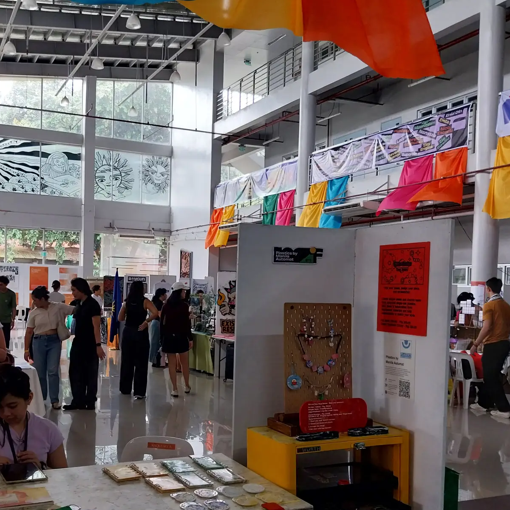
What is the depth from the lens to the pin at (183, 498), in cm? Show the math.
Edges: (172, 498), (193, 495)
Real span across the line of sight ≈ 8.5 cm
Span in the image = sqrt((193 - 172)^2 + (498 - 495)^2) = 21 px
Focal length ≈ 650 px
Depth = focal length * real span / span in the image = 650 * 8.5 / 21 = 263.1 cm
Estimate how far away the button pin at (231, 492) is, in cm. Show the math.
Edges: (216, 489), (243, 491)
Real span across the line of sight ≈ 11.2 cm
Span in the image = sqrt((243 - 216)^2 + (491 - 489)^2) = 27 px
Depth = focal length * real span / span in the image = 650 * 11.2 / 27 = 269.6 cm
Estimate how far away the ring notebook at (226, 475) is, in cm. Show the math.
Edges: (207, 471), (245, 481)
Real span across the line of sight ≈ 17.2 cm
Span in the image = sqrt((245 - 207)^2 + (481 - 471)^2) = 39 px
Depth = focal length * real span / span in the image = 650 * 17.2 / 39 = 286.7 cm
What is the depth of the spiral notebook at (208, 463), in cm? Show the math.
Edges: (191, 457), (224, 468)
Real span across the line of sight ≈ 16.8 cm
Span in the image = sqrt((224 - 191)^2 + (468 - 457)^2) = 35 px
Depth = focal length * real span / span in the image = 650 * 16.8 / 35 = 312.0 cm
